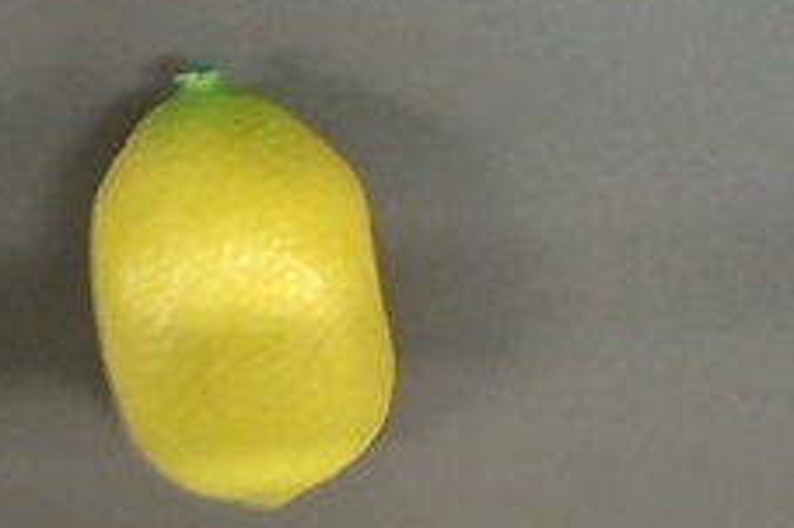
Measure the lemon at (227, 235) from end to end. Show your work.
Physical size: about 9.4 cm
Edges: (200, 67), (273, 508)
Apparent size = sqrt((273 - 200)^2 + (508 - 67)^2) = 447 px
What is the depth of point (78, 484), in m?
0.332
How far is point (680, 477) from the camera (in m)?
0.330
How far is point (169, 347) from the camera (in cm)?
25.9
